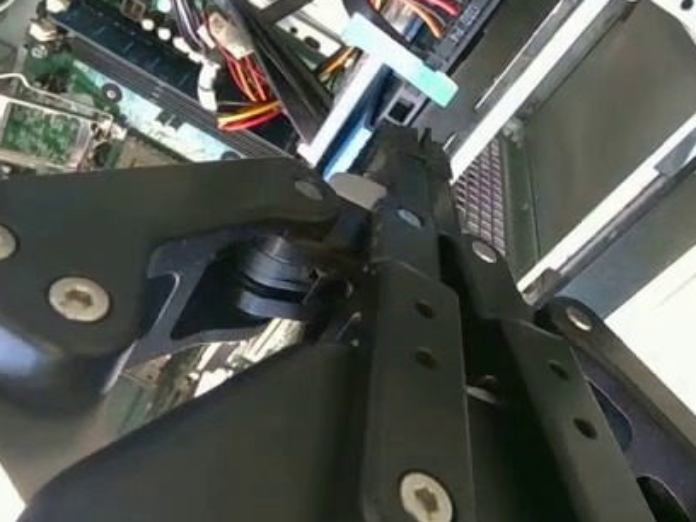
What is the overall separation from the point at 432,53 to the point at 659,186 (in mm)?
74

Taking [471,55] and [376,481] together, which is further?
[471,55]

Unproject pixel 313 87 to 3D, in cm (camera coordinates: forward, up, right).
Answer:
(28.4, 7.4, -1.5)

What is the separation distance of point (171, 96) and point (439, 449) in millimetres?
322

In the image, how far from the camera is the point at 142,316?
7.6cm

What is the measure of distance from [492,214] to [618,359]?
186 mm

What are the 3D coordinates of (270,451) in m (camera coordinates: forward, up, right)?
(0.069, -0.019, -0.008)

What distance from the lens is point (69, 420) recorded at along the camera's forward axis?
7.1 centimetres

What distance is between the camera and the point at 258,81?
296mm

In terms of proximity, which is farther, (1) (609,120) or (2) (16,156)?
(2) (16,156)

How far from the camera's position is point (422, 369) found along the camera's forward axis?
81 millimetres

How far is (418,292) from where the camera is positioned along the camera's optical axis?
3.70 inches

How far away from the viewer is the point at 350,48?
27.7 cm

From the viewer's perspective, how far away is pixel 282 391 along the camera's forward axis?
0.250 ft

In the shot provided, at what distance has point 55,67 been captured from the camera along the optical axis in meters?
0.368

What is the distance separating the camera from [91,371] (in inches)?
2.72

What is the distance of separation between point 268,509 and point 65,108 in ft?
1.172

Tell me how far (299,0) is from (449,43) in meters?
0.142

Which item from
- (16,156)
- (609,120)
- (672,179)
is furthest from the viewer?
(16,156)

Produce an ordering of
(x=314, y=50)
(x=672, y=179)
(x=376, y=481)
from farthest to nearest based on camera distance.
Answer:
(x=314, y=50)
(x=672, y=179)
(x=376, y=481)

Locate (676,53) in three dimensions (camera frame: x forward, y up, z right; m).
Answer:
(0.234, 0.074, 0.118)

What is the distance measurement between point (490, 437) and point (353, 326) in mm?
22

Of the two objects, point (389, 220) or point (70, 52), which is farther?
point (70, 52)
